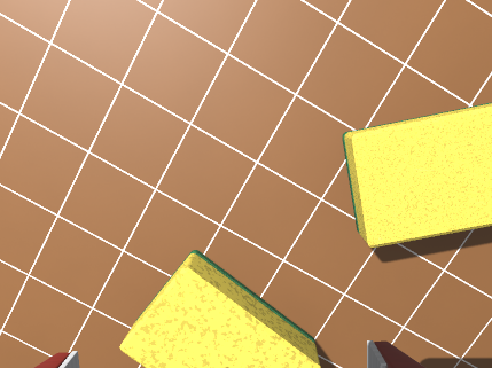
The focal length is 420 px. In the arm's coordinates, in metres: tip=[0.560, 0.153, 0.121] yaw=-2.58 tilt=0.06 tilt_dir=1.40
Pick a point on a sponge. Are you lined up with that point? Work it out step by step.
Sponge: pixel (221, 343)
Spot straight below the gripper: (243, 251)
Offset right in the picture ≈ -0.011 m
Offset up in the picture ≈ -0.039 m
Picture right, in the arm's axes = (cos(yaw), sin(yaw)) = (cos(-2.58), sin(-2.58)) = (-0.846, -0.533)
Picture up, in the arm's axes = (-sin(yaw), cos(yaw)) = (0.533, -0.846)
Move = offset right · picture right + offset up · picture up = -0.011 · (-0.846, -0.533) + (-0.039) · (0.533, -0.846) = (-0.011, 0.039) m
New position = tip + move = (0.560, 0.153) + (-0.011, 0.039) = (0.549, 0.192) m
Distance to move = √((-0.011)² + 0.039²) = 0.041 m
Lined up (within 0.02 m)? 0.041 ≥ 0.02, so no
